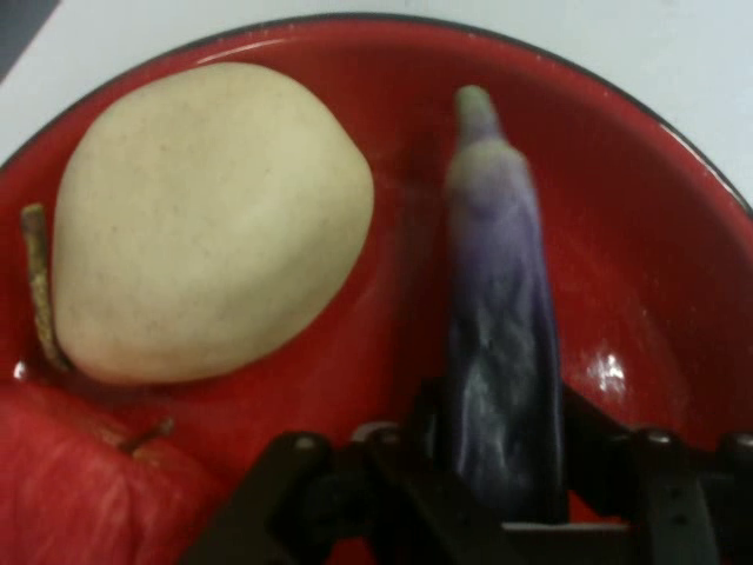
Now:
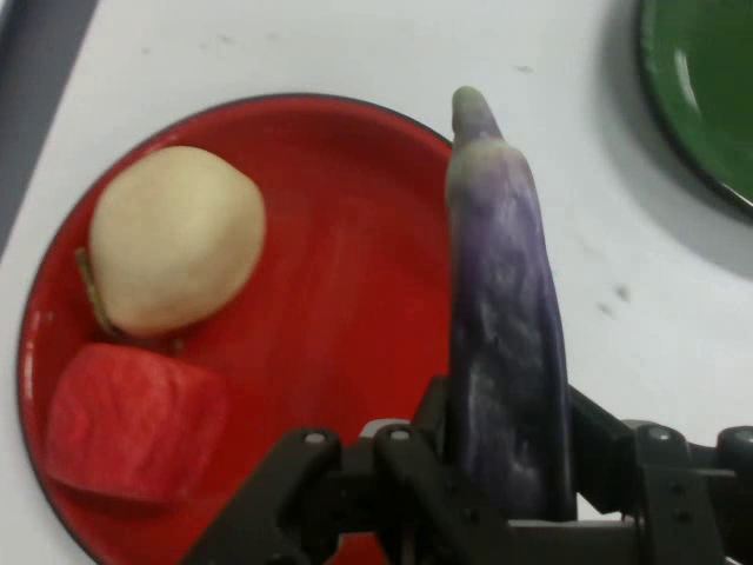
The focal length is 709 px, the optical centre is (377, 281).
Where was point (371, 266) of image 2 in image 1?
hidden
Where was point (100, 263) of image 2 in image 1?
[63, 242]
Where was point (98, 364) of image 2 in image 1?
[2, 446]
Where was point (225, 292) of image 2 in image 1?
[272, 342]
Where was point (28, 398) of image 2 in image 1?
out of view
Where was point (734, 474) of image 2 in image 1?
on the gripper
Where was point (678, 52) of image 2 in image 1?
out of view
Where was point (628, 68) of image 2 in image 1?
out of view
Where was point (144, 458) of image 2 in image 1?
out of view
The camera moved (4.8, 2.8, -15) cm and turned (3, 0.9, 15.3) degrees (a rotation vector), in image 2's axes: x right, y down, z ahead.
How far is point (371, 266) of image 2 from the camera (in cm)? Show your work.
Same point in image 1: hidden, so can't triangulate
Estimated depth ≈ 35.9 cm
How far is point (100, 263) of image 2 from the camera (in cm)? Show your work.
Same point in image 1: (63, 242)
Lens distortion: small
Corrected for the turn = (63, 242) rotated by (-3, -0.9, -15.3) degrees = (55, 365)
Parallax in y = 365 − 263 = 102 px
Pixels from centre = 365 − 281 = 84 px
Depth = (focal length × move down − pixels from centre × move ahead) ÷ parallax = (709 × 2.8 − 84 × (-15)) ÷ 102 = (1985.2 − (-1260)) ÷ 102 = 3245.2 ÷ 102 = 31.8 cm
